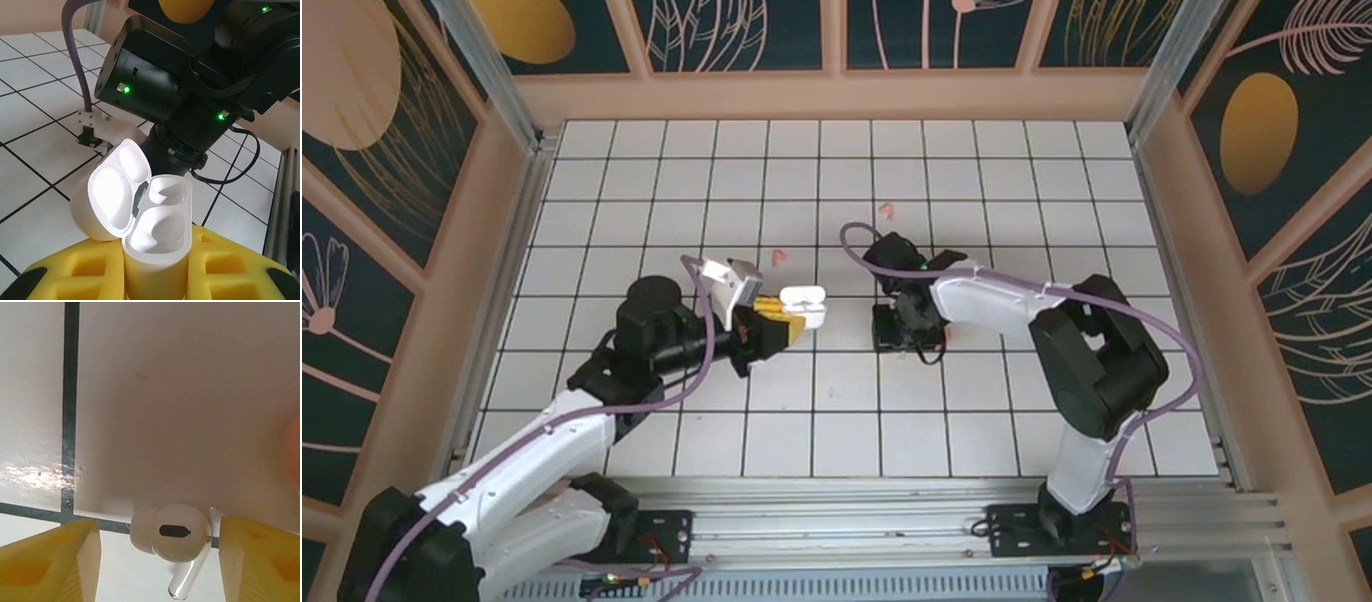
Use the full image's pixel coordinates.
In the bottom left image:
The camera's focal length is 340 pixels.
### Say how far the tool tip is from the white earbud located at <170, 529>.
Looks like 0.4 cm.

